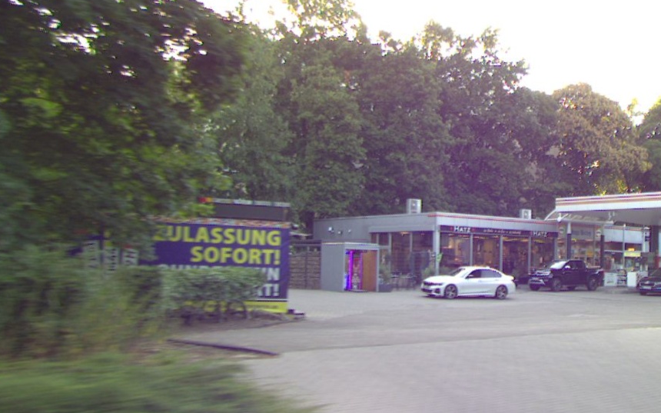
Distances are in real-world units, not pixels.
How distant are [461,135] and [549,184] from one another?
31.3 feet

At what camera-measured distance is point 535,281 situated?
140ft

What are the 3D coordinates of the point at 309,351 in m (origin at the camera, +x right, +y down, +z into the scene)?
(-0.31, 2.18, 12.01)

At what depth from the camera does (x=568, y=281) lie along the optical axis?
4257 centimetres

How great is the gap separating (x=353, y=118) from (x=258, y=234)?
32.5 metres

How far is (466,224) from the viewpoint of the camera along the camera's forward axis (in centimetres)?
4321

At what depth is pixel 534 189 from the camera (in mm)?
76738

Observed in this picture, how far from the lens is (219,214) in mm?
22888

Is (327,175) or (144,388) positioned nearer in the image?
(144,388)

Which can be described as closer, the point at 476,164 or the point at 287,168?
the point at 287,168

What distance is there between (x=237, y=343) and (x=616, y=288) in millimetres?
32504

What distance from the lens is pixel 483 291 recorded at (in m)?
34.5

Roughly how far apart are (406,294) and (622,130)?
48622 millimetres

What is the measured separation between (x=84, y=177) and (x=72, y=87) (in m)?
2.89

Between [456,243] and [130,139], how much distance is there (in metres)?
49.5

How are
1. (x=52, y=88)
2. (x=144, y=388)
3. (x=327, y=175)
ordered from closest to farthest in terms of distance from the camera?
(x=144, y=388) < (x=52, y=88) < (x=327, y=175)

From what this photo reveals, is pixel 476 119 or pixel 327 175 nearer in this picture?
pixel 327 175

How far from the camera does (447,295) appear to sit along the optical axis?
111 feet

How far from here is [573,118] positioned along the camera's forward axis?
236 feet

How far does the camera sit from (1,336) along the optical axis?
10020mm

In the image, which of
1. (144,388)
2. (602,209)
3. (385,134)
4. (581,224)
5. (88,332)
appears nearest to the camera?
(144,388)

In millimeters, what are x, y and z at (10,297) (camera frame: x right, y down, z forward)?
(-3863, 1089, 9953)

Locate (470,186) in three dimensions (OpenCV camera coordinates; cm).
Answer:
(1372, -194, 7390)
